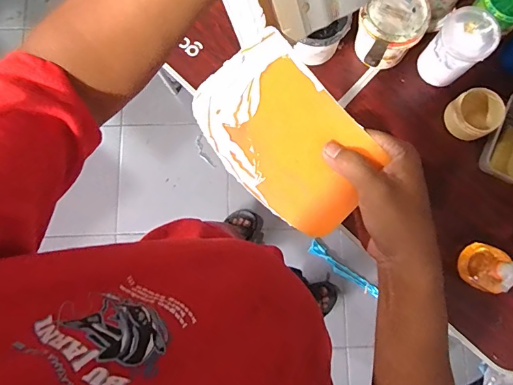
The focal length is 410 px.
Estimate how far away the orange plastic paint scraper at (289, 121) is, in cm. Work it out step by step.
Edges: (219, 67), (349, 214)
Actual span ≈ 14.8 cm
Span in the image = √((349 − 219)² + (214 − 67)²) = 196 px
Distance from the camera = focal length × actual span / span in the image = 410 × 14.8 / 196 = 31.0 cm
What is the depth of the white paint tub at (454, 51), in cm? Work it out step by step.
Edges: (490, 14), (423, 80)
Actual span ≈ 18.3 cm
Span in the image = √((490 − 423)² + (80 − 14)²) = 94 px
Distance from the camera = focal length × actual span / span in the image = 410 × 18.3 / 94 = 79.8 cm
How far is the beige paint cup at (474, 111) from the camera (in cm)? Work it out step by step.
Edges: (443, 115), (505, 115)
Actual span ≈ 12.5 cm
Span in the image = 505 − 443 = 62 px
Distance from the camera = focal length × actual span / span in the image = 410 × 12.5 / 62 = 82.7 cm
